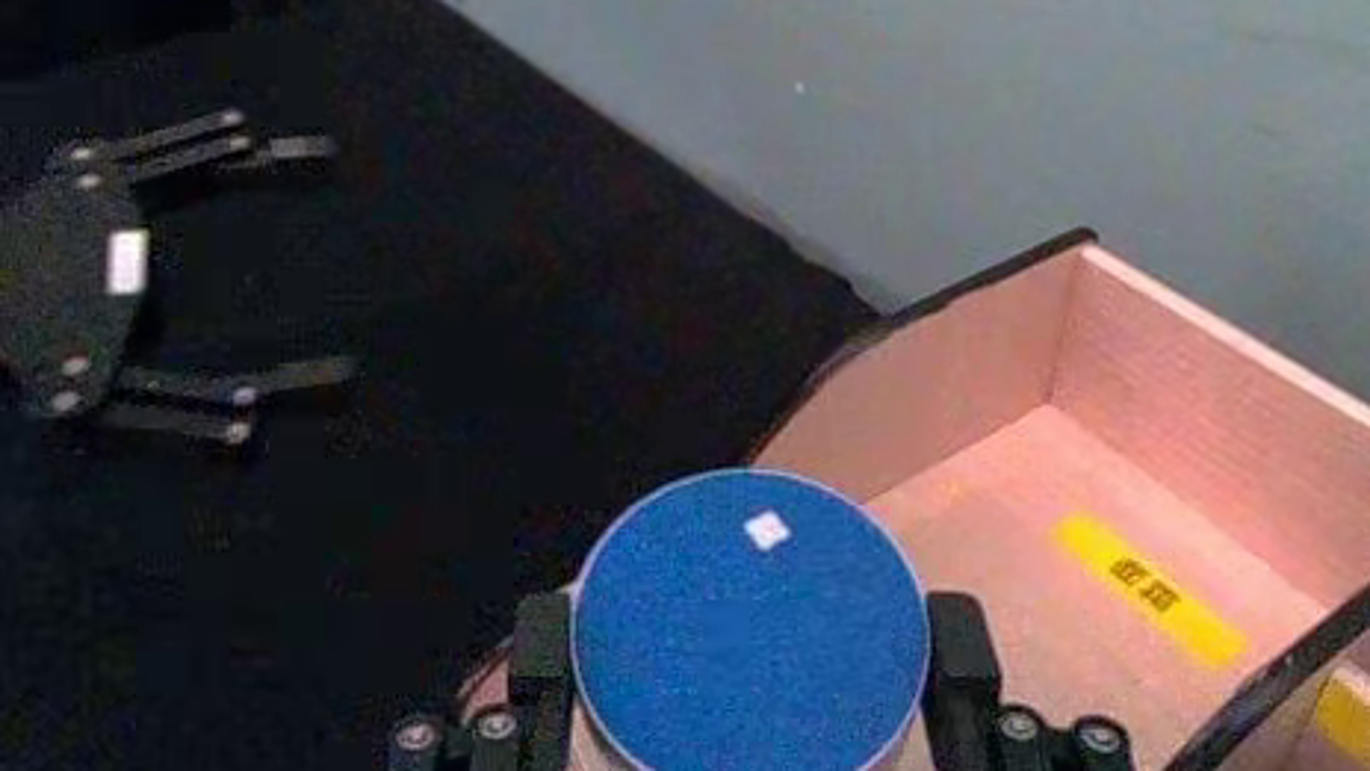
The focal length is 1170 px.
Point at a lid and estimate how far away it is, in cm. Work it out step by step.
Pixel: (748, 633)
Endpoints: (571, 638), (928, 638)
Span in pixels = 928 - 571 = 357 px
Real span: about 4.6 cm
Distance = focal length * real span / span in pixels = 1170 * 4.6 / 357 = 15.1 cm
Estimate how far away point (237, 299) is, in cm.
52.5
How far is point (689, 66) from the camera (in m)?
0.577
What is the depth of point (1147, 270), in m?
0.389
